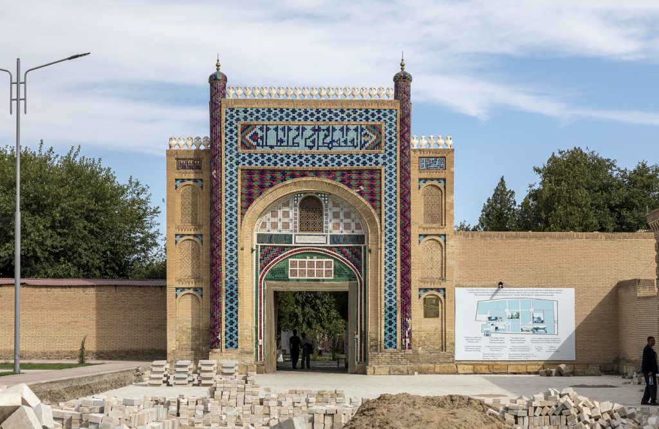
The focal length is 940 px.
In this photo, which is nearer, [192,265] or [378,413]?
[378,413]

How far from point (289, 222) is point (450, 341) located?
532 cm

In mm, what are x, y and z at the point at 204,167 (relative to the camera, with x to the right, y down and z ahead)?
(-3338, -1251, 25141)

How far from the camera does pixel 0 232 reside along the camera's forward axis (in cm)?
3178

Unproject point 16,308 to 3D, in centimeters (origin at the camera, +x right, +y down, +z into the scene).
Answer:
(-745, 224, 2231)

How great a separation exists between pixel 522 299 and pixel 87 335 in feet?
39.0

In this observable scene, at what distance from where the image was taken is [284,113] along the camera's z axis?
24891 millimetres

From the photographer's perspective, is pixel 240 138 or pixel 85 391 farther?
pixel 240 138

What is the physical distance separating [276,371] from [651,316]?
9.77m

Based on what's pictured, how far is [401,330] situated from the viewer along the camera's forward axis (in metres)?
24.6

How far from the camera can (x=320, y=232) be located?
25.2m

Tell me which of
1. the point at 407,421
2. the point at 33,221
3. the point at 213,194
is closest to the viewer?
the point at 407,421

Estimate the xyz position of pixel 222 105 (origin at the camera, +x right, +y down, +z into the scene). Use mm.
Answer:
(-2854, -2905, 24984)

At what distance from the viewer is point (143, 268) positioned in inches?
1364

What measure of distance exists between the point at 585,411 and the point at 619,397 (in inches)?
189

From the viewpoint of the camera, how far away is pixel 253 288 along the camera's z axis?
81.8ft

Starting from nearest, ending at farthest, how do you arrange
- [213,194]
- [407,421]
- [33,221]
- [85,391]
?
[407,421] < [85,391] < [213,194] < [33,221]

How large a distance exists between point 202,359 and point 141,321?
89.8 inches

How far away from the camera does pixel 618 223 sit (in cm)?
4291

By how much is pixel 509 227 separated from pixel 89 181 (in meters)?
18.0

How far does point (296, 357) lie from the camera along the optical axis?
26.6 meters

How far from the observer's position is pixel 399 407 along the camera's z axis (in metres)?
13.4

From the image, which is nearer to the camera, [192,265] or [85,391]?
[85,391]
